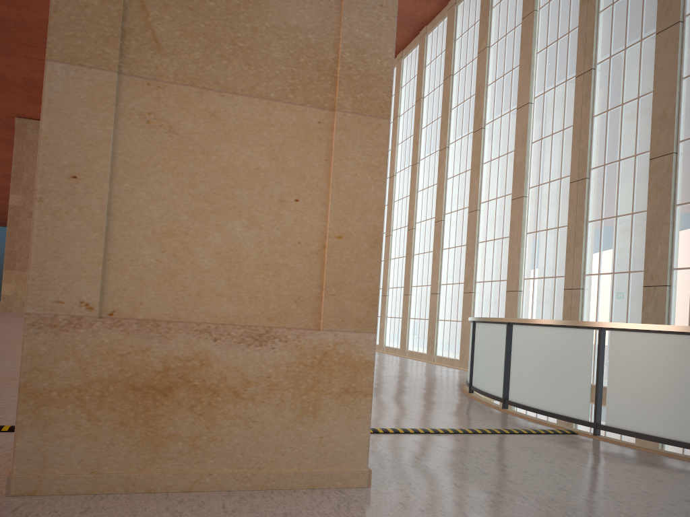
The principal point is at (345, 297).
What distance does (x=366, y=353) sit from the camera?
18.6ft

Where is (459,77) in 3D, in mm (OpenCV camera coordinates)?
(5372, -10289, 27884)

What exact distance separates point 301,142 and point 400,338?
2692 centimetres

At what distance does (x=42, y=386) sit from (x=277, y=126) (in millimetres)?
2998

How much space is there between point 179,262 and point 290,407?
5.36ft

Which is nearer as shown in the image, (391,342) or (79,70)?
(79,70)

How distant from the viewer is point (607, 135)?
718 inches

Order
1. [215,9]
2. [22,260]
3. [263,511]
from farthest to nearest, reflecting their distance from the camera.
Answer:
[22,260] > [215,9] > [263,511]

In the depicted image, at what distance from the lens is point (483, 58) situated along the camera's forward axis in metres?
25.6

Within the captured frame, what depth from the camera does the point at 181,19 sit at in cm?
520

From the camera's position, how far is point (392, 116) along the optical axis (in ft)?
118

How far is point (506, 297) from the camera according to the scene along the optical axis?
2259cm

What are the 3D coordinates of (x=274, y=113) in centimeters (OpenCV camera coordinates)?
(-64, -168, 544)

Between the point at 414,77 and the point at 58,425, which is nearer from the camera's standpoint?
the point at 58,425

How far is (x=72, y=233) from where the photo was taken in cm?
490

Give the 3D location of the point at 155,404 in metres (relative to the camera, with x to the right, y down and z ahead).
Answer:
(-1.61, 0.92, 5.08)

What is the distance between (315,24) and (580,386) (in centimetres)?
688

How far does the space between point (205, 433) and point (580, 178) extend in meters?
17.1

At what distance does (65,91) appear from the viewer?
4892mm

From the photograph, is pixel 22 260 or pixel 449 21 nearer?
pixel 449 21

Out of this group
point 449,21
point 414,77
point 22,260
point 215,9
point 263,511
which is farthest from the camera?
point 22,260

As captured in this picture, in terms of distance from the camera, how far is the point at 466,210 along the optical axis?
26354 millimetres

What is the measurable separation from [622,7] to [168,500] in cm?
1943
